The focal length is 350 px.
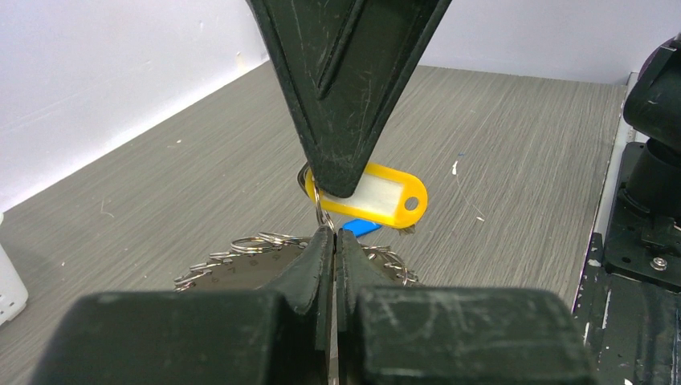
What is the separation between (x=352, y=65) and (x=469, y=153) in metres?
0.373

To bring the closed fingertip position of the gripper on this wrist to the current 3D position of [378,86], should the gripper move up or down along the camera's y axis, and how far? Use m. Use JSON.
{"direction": "up", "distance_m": 0.053}

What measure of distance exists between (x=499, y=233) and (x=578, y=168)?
0.143 meters

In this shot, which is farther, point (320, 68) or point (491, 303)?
point (320, 68)

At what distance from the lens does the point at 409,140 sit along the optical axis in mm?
488

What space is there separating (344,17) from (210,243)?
13.60 inches

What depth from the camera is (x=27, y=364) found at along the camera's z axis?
0.314 meters

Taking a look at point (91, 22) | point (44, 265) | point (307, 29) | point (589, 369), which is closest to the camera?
point (589, 369)

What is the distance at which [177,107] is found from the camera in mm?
704

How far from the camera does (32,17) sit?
50.5 cm

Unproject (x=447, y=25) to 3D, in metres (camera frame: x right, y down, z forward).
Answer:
(0.193, -0.304, 0.619)

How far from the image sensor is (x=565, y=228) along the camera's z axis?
334 millimetres

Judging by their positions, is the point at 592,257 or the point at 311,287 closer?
the point at 311,287

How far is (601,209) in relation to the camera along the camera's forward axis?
34.4 centimetres

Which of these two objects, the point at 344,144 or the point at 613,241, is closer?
the point at 344,144

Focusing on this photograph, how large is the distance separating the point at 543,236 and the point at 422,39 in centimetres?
29.6

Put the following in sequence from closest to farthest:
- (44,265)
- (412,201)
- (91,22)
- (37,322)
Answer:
(412,201), (37,322), (44,265), (91,22)

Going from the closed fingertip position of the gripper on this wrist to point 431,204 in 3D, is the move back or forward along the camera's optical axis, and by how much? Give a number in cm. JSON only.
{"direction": "forward", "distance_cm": 23.9}

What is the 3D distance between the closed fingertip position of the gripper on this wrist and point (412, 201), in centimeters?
15.1

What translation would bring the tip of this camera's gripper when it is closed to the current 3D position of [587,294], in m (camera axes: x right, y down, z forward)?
(0.205, 0.064, 0.132)

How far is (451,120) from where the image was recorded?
0.512 meters

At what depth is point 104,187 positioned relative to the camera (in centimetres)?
52.4

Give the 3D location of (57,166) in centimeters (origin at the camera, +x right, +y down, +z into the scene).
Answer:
(-47.5, -4.8, 57.6)

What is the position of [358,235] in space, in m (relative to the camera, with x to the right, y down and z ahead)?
(0.019, 0.043, 0.368)

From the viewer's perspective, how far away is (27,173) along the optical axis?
0.549 m

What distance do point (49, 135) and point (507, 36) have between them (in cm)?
77.5

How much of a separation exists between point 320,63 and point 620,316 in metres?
0.302
